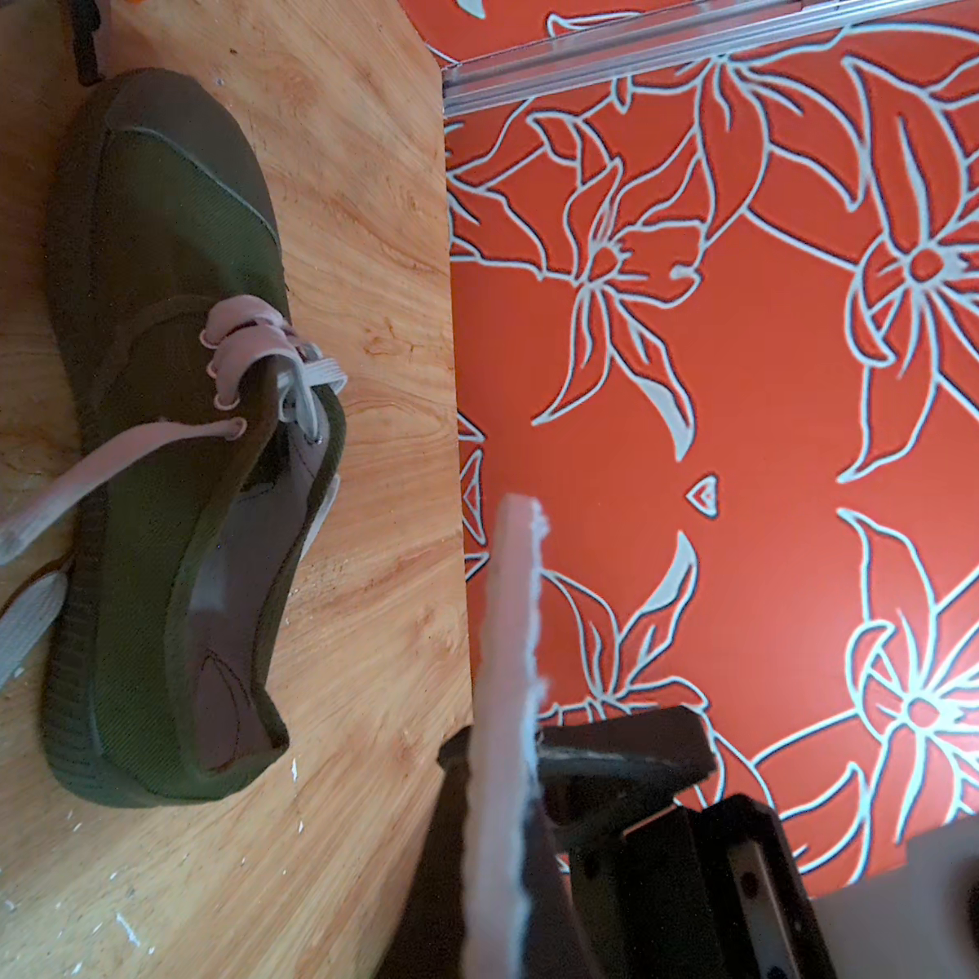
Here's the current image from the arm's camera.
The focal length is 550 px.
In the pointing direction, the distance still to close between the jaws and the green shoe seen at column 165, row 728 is 0.06m.
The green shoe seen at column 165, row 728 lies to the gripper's left.
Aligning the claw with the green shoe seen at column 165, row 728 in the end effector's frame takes 0.10m left and 0.06m down.
